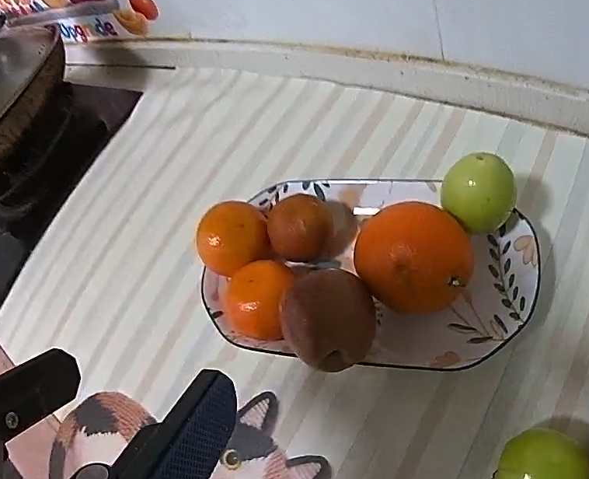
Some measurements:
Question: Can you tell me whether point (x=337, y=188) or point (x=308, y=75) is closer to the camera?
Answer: point (x=337, y=188)

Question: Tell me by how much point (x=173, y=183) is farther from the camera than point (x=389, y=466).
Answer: 239 mm

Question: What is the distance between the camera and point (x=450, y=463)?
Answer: 290 mm

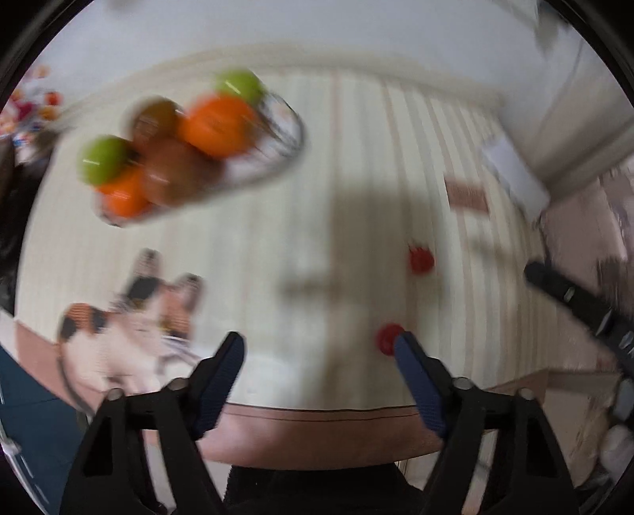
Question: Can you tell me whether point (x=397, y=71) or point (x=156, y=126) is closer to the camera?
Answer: point (x=156, y=126)

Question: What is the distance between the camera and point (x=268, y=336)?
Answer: 218 mm

